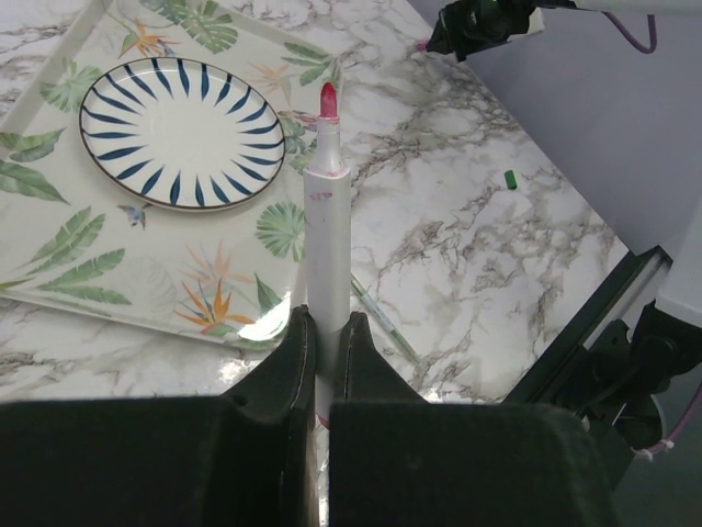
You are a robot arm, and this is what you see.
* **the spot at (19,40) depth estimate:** 45cm
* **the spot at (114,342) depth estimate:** 36cm
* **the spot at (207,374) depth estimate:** 38cm
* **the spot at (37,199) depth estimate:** 38cm
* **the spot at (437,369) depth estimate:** 47cm
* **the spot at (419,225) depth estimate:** 55cm
